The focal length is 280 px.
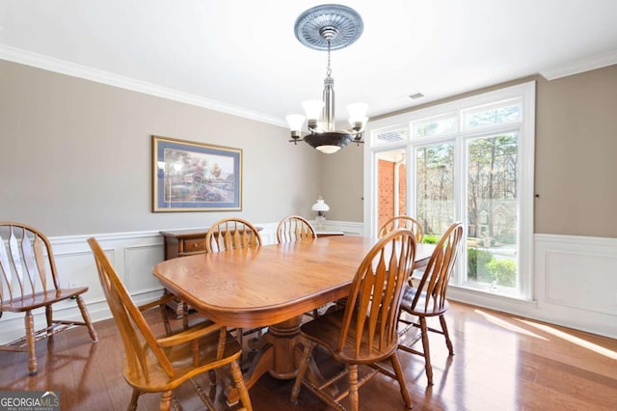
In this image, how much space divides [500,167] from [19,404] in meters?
4.36

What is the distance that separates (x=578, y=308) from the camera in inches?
103

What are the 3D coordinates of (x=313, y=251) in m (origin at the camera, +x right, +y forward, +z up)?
(0.04, 2.22, -0.36)

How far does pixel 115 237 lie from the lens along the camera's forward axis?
2875 mm

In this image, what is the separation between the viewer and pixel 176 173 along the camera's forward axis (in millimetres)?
3275

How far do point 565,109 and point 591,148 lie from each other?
0.43m

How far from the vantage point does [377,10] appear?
6.16ft

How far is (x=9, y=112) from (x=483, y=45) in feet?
13.1

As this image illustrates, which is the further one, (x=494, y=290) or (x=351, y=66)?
(x=494, y=290)

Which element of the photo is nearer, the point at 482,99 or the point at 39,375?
the point at 39,375

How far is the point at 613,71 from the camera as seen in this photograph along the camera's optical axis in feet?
8.11

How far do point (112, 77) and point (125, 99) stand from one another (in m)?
0.22

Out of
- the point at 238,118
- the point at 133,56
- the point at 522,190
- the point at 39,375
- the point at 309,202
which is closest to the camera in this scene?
the point at 39,375

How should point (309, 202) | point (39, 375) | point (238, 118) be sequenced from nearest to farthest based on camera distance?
point (39, 375)
point (238, 118)
point (309, 202)

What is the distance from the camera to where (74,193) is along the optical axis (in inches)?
105

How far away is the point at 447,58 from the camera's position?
250 centimetres

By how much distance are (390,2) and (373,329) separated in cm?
196

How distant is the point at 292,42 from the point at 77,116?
7.07 feet

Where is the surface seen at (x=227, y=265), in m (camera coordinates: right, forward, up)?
(-0.50, 1.71, -0.37)

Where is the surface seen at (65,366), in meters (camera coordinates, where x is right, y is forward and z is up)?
(-1.71, 1.98, -1.13)

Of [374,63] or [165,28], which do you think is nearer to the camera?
[165,28]

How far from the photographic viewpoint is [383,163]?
421 cm

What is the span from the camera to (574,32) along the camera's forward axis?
7.00 ft
